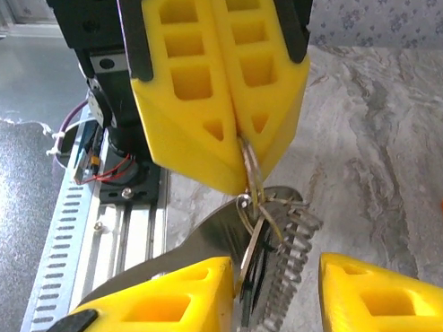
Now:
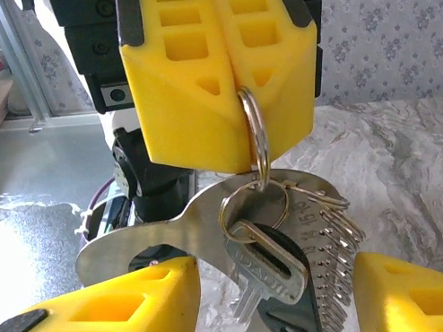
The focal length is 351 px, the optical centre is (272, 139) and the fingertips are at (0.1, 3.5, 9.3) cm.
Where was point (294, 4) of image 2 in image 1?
[291, 32]
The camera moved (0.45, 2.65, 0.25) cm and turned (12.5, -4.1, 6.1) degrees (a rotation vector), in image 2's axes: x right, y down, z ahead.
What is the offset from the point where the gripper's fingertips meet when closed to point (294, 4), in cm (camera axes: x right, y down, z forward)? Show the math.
In image 1: (291, 32)
Lens distortion: small
Corrected for the turn = (291, 32) rotated by (-12.5, 4.1, -6.1) degrees = (308, 109)
Shift in y = 109 - 4 = 105 px
Pixels from centre = 109 - 139 = -30 px
Depth = (focal length × move down - pixels from centre × move ahead) / shift = (351 × 2.65 - (-30) × 0.25) / 105 = (930.15 - (-7.5)) / 105 = 937.65 / 105 = 8.9 cm
Right of the camera = (x - centre x) × depth / focal length = (294 - 272) × 8.9 / 351 = 0.6 cm
Down from the camera = (y - centre y) × depth / focal length = (4 - 139) × 8.9 / 351 = -3.4 cm
Offset = (right, down, depth) - fingertips = (0.6, -3.4, 8.9) - (0.1, 3.5, 9.3) = (0.5, -6.9, -0.4) cm
If I closed now, would that point be between the fingertips? no
